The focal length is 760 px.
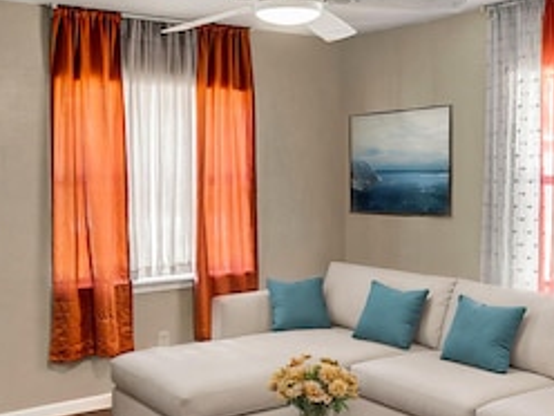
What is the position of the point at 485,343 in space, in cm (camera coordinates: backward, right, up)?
(-405, 112, -72)

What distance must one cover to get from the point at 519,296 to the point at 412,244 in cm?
142

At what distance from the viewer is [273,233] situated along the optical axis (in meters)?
5.85

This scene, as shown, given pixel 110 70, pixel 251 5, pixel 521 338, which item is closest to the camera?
pixel 251 5

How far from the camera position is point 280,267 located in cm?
589

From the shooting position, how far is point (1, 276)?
470 centimetres

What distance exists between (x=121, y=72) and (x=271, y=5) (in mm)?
2240

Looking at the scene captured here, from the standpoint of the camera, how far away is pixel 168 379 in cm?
404

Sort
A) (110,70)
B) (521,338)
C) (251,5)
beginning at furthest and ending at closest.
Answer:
(110,70)
(521,338)
(251,5)

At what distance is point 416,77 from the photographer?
216 inches

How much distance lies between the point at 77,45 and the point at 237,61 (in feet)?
3.97

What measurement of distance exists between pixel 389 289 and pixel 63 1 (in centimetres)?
273

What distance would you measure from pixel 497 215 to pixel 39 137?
2.97 meters

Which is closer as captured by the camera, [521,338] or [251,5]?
[251,5]

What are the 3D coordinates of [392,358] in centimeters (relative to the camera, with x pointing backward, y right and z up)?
(-436, 66, -86)

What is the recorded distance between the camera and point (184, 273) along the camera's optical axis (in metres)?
5.43

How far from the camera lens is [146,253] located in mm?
5254

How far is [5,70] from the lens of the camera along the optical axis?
469cm

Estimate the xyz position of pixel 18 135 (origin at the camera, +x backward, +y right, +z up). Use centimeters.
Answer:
(-474, -160, 45)

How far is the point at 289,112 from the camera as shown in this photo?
5895 millimetres

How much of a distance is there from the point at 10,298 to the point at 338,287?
2.15 metres

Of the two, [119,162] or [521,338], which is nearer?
[521,338]

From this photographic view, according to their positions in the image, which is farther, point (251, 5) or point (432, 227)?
point (432, 227)
